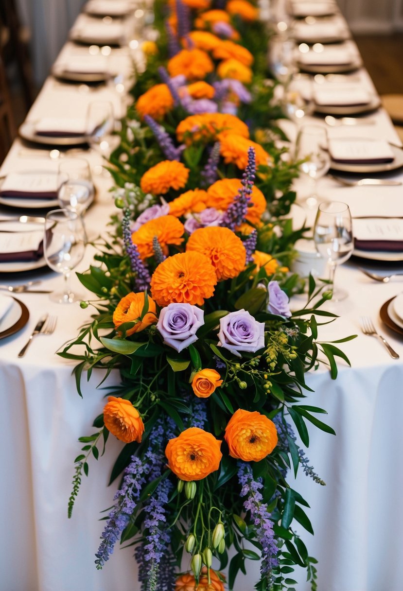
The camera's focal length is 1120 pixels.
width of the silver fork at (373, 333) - 0.02 m
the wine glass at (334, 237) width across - 0.09 m
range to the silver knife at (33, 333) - 2.48 m
